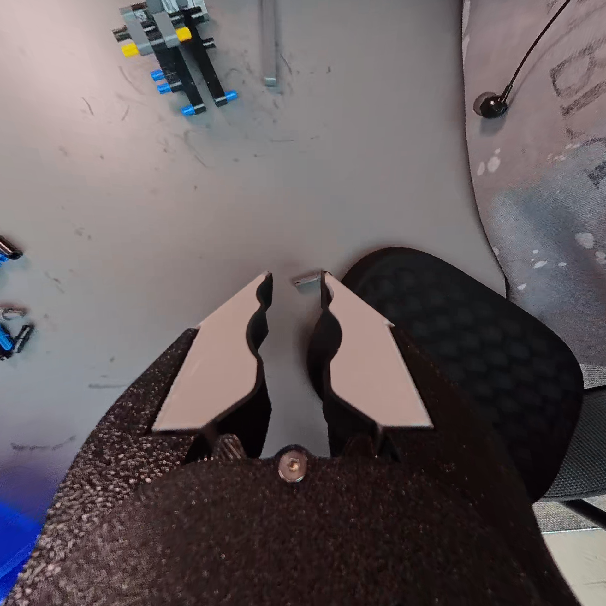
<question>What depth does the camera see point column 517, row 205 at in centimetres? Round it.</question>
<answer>approx. 17 centimeters</answer>
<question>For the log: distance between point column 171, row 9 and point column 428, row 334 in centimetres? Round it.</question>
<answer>approx. 25 centimeters</answer>
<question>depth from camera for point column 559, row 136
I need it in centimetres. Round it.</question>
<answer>approx. 15 centimeters</answer>
